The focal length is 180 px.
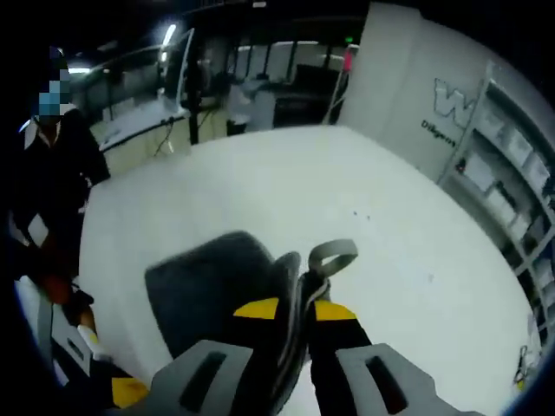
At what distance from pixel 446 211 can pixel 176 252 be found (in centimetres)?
80.4

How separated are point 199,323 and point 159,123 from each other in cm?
46.0

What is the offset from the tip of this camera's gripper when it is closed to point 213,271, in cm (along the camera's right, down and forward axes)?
(-11.1, 1.8, 9.2)

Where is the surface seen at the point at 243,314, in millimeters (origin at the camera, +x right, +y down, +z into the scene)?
(-24, 50, 82)

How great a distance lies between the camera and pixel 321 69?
2456 mm

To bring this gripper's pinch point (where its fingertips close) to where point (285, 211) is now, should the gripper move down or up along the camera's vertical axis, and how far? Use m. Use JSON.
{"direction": "up", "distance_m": 0.065}

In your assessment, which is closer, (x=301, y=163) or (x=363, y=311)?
(x=363, y=311)

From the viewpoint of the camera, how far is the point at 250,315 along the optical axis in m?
0.081

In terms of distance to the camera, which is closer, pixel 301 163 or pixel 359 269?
pixel 359 269

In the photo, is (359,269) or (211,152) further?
(211,152)

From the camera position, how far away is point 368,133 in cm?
215.1

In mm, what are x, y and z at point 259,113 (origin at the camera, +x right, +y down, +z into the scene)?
(-361, -1227, 1946)

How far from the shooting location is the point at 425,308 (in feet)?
0.787

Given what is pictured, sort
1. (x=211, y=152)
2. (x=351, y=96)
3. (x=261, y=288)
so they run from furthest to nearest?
(x=351, y=96) → (x=211, y=152) → (x=261, y=288)

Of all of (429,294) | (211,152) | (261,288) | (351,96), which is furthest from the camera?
(351,96)

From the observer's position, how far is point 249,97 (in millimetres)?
1887

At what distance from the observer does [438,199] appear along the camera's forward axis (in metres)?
0.548

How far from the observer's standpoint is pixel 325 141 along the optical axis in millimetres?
668

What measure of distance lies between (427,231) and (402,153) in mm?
2185

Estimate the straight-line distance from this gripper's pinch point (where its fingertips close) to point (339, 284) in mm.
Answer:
159

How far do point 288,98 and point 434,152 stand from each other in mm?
1916

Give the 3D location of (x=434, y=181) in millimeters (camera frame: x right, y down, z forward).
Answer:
(1876, -449, 1822)

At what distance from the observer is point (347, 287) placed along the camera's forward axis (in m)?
0.261

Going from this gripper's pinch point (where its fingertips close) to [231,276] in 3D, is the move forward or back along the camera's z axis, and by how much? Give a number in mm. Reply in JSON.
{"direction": "forward", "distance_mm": 92}

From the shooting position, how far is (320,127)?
0.792 m

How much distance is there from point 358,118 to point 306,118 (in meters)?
0.721

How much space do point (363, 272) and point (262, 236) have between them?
0.601 ft
